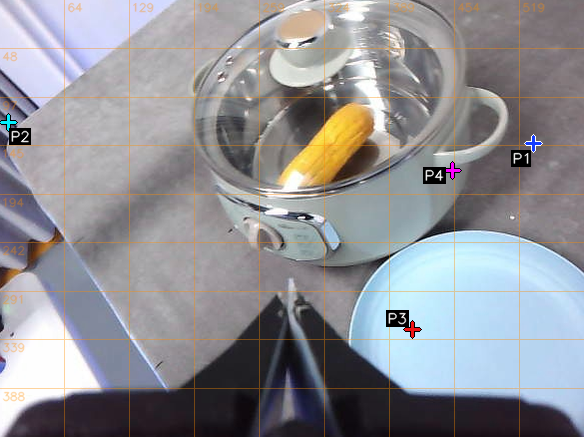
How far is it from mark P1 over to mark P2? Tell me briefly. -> Around 55.0 inches, point to point.
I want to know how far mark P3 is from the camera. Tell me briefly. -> Close to 15.2 inches.
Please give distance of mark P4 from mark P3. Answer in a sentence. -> I'd say 5.5 inches.
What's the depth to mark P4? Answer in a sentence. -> I'd say 14.3 inches.
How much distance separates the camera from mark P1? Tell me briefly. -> Close to 17.9 inches.
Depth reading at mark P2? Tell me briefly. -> Roughly 52.1 inches.
